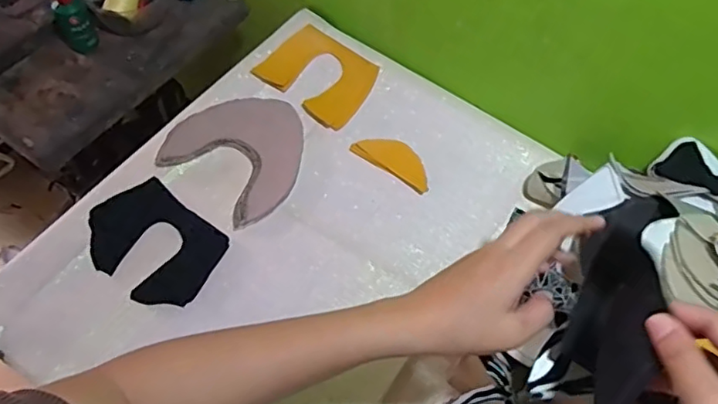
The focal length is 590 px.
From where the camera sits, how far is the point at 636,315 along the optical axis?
347 millimetres

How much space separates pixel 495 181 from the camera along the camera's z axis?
2.449ft

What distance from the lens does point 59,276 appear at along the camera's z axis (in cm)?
65.7

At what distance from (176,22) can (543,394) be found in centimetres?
73.2

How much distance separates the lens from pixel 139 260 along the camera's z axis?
681mm

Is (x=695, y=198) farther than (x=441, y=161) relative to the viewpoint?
No

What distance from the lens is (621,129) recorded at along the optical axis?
0.72m

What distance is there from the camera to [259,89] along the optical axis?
82.3 cm

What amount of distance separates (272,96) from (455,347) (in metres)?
0.52

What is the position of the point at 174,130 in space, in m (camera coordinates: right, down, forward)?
(-0.236, -0.092, 0.749)

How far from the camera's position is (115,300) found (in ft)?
2.16

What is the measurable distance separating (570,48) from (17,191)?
4.538 ft

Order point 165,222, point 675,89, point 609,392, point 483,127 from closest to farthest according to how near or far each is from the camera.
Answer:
point 609,392 < point 675,89 < point 165,222 < point 483,127

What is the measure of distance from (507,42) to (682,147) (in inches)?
9.02

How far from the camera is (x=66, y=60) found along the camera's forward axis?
825 mm

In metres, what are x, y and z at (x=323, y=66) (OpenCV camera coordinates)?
(-0.051, -0.191, 0.829)

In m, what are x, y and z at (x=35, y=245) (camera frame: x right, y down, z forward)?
(-0.373, 0.050, 0.669)

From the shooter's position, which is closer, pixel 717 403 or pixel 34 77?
pixel 717 403

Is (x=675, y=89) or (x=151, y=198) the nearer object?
(x=675, y=89)

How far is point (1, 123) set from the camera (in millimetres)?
767

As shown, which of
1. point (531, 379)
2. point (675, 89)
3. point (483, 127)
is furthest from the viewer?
point (483, 127)

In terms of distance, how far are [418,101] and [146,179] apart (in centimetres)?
37.2

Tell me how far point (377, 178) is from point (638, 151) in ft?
1.03
